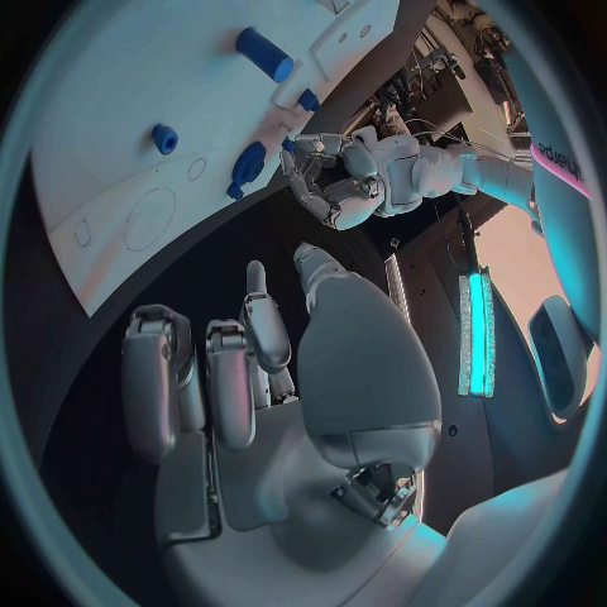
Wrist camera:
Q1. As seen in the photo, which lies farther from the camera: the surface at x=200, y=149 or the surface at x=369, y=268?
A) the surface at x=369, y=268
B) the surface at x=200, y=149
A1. A

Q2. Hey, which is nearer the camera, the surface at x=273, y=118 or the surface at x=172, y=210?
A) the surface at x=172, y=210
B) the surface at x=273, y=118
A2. A

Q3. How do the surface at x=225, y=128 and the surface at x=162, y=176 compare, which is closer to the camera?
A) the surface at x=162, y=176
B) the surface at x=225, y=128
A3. A

